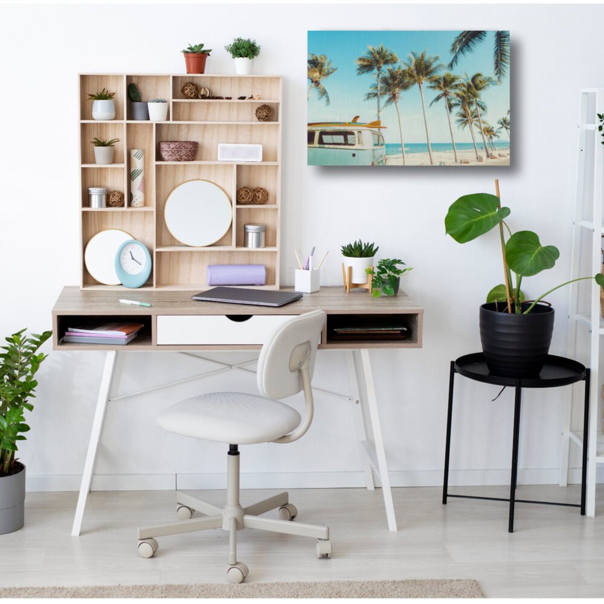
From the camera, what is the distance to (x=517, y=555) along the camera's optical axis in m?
2.79

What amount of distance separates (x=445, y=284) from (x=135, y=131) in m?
1.35

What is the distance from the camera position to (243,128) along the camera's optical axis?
123 inches

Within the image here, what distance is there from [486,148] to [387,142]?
1.26ft

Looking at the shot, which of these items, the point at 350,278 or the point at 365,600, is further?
the point at 350,278

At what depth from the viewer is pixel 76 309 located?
2736 millimetres

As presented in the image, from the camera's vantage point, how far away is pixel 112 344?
277 cm

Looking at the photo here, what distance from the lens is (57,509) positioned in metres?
3.10

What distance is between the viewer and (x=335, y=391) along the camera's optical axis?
332 centimetres

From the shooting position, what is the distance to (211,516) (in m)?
2.78

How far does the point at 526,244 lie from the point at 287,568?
1.38 metres

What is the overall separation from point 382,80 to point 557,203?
854 mm

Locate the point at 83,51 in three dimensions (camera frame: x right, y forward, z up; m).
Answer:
(-0.81, 3.04, 0.93)

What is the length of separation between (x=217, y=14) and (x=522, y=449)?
2122mm

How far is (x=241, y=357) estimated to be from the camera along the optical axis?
10.8 feet

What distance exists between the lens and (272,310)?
2793mm

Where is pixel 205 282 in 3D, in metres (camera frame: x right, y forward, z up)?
(-0.38, 3.23, 0.08)

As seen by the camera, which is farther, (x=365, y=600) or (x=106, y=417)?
(x=106, y=417)

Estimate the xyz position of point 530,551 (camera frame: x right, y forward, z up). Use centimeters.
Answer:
(79, 283, -86)

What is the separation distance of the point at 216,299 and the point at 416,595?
117cm
